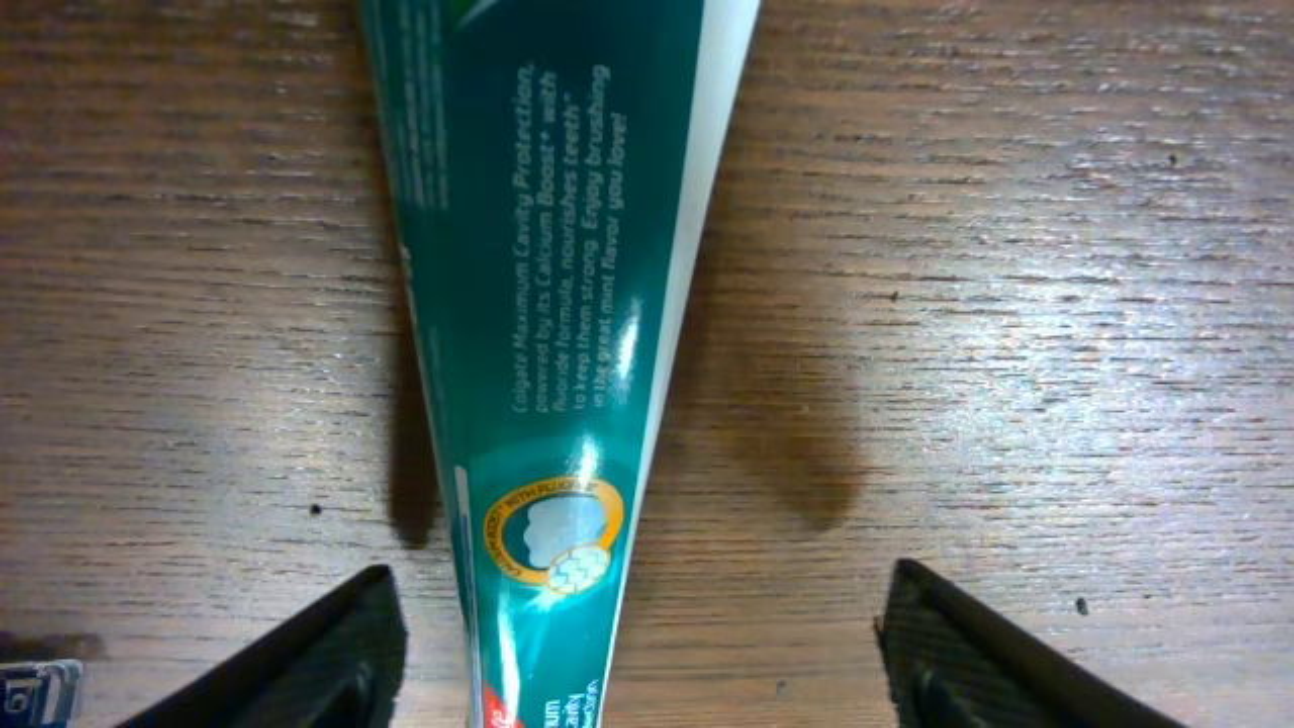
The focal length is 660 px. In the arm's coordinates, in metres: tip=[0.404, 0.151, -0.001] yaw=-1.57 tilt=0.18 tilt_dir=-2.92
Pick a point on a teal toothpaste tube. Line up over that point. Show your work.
Teal toothpaste tube: pixel (555, 100)
Going straight down, the gripper lands at: (639, 550)
Error right in the image ≈ -0.007 m
Error up in the image ≈ 0.071 m
Image right, in the arm's axes = (cos(yaw), sin(yaw)) = (cos(-1.57), sin(-1.57)) = (0.001, -1.000)
Image up, in the arm's axes = (-sin(yaw), cos(yaw)) = (1.000, 0.001)
Move = error right · image right + error up · image up = -0.007 · (0.001, -1.000) + 0.071 · (1.000, 0.001) = (0.071, 0.007) m
Target = tip + move = (0.404, 0.151) + (0.071, 0.007) = (0.475, 0.158) m
Distance to move = √(0.071² + 0.007²) = 0.071 m
Already lined up (within 0.02 m)? 0.071 ≥ 0.02, so no
